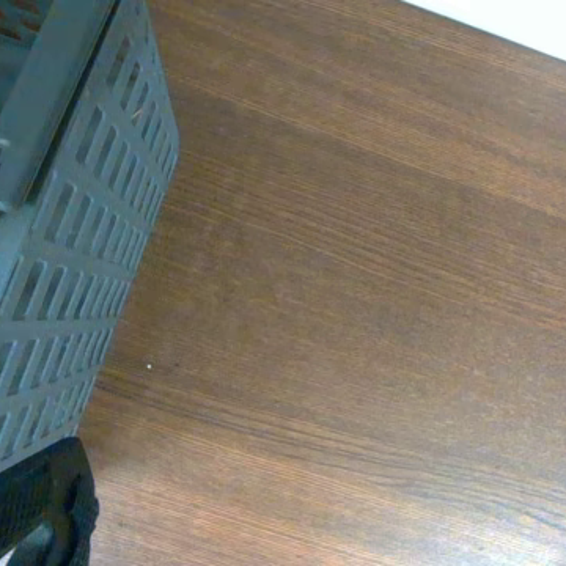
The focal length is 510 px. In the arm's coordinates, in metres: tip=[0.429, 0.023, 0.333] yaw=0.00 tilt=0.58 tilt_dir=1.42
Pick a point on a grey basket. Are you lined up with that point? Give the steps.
Grey basket: pixel (10, 126)
Spot straight below the gripper: (304, 369)
Gap right in the image ≈ -0.105 m
Gap up in the image ≈ 0.092 m
Image right, in the arm's axes = (cos(yaw), sin(yaw)) = (cos(0.00), sin(0.00)) = (1.000, 0.000)
Image up, in the arm's axes = (-sin(yaw), cos(yaw)) = (0.000, 1.000)
Move = gap right × image right + gap up × image up = -0.105 × (1.000, 0.000) + 0.092 × (0.000, 1.000) = (-0.105, 0.092) m
Goal = tip + move = (0.429, 0.023) + (-0.105, 0.092) = (0.324, 0.115) m
Length of the move = √((-0.105)² + 0.092²) = 0.140 m
Lined up (within 0.02 m)? 0.140 ≥ 0.02, so no
